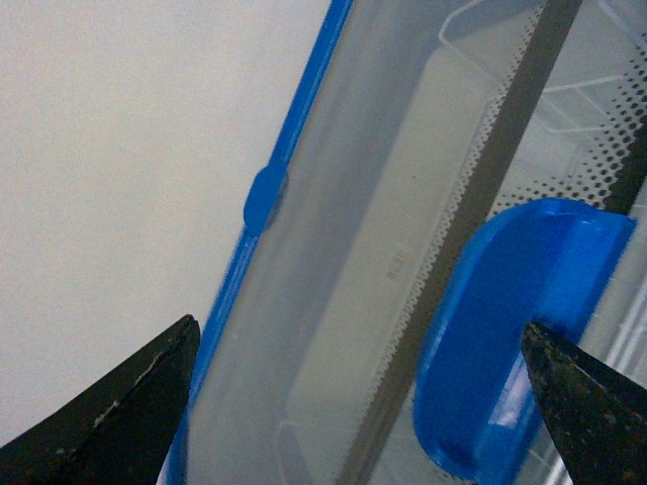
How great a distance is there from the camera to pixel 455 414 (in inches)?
4.16

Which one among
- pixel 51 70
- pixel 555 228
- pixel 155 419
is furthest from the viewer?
pixel 51 70

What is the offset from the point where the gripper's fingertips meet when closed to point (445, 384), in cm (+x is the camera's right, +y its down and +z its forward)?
(2.3, 1.4, 0.2)

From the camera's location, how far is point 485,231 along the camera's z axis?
0.101m

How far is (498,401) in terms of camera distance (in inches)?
4.18

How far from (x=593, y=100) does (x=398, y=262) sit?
1.176 feet

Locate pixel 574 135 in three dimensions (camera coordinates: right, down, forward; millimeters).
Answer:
(71, -32, 113)

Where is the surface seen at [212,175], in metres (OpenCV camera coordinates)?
(-0.120, -0.080, 0.440)

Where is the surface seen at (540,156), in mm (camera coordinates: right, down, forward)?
(65, -27, 119)

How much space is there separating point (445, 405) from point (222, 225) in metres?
0.384

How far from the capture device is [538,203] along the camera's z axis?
0.333ft

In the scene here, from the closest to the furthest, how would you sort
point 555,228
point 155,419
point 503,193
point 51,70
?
point 155,419 < point 555,228 < point 503,193 < point 51,70

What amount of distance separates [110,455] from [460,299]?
7.9 cm

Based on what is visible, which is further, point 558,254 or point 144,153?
point 144,153

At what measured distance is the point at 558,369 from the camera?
0.282 ft

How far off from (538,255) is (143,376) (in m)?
0.094

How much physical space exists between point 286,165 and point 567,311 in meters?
0.327

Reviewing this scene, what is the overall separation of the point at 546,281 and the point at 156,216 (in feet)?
1.340

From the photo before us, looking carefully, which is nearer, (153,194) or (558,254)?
(558,254)

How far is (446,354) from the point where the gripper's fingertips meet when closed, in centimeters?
2.3

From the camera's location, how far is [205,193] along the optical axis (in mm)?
441

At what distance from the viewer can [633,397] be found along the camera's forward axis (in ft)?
0.232

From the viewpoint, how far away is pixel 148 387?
7.5cm

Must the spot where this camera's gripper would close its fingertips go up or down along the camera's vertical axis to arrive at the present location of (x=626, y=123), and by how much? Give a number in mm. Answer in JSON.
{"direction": "up", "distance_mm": 53}

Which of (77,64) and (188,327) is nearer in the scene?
(188,327)

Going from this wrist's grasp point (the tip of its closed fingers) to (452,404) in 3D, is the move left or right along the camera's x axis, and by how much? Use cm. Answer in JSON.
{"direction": "right", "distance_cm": 2.5}

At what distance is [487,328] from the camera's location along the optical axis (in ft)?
0.334
